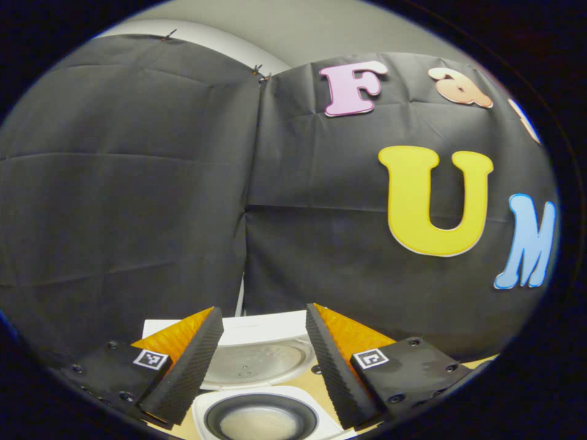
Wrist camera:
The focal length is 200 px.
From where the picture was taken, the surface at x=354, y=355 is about 7 cm away.
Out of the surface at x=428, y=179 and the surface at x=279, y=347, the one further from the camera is the surface at x=428, y=179.
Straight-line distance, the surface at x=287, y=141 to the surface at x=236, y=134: 20 cm.
